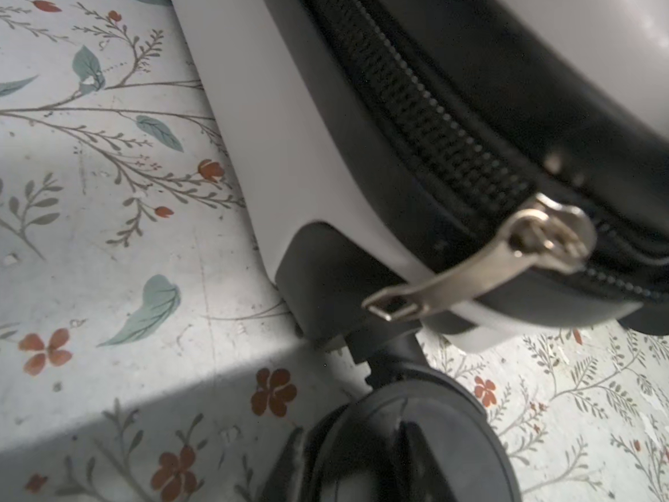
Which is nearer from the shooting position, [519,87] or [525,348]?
[519,87]

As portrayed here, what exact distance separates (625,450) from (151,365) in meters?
0.24

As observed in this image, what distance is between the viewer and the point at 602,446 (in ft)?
0.67

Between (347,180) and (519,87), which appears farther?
(347,180)

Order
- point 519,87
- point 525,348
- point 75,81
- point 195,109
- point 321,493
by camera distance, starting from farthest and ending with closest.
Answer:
point 525,348 > point 195,109 > point 75,81 > point 321,493 > point 519,87

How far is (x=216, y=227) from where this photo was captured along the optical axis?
6.36 inches

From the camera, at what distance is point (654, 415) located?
0.781 feet

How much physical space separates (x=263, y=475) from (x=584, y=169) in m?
0.12

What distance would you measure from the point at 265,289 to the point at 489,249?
0.11 metres

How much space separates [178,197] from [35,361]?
0.231 ft

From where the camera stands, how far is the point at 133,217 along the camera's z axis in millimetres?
148

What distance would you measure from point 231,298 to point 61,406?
5.7 centimetres

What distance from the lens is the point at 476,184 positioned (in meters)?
0.07

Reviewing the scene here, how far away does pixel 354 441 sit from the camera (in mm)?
90

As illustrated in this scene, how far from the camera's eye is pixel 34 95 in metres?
0.15

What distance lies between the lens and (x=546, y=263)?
0.07m

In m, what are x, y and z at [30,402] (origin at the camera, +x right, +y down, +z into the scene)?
(-0.081, 0.037, 0.110)

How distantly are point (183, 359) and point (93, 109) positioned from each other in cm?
10.6

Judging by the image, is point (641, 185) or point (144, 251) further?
point (144, 251)

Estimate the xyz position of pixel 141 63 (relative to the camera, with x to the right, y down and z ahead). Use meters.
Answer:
(-0.094, -0.086, 0.188)

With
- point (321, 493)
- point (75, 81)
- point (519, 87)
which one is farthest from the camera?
point (75, 81)

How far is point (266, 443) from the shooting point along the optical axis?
0.13 m

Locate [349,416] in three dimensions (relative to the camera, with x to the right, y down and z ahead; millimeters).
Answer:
(4, 36, 92)
